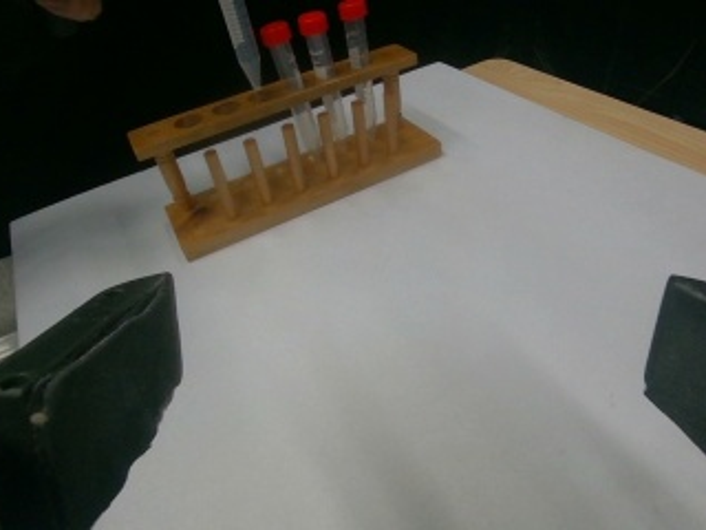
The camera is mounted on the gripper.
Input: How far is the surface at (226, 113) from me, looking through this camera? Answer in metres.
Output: 0.379 m, roughly.
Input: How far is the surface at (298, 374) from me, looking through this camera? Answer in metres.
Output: 0.285 m, roughly.
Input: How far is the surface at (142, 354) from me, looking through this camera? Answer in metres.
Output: 0.074 m, roughly.
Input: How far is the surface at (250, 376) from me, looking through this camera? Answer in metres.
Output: 0.289 m, roughly.
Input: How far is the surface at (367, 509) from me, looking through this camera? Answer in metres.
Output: 0.224 m, roughly.
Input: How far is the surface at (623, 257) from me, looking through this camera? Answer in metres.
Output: 0.318 m, roughly.
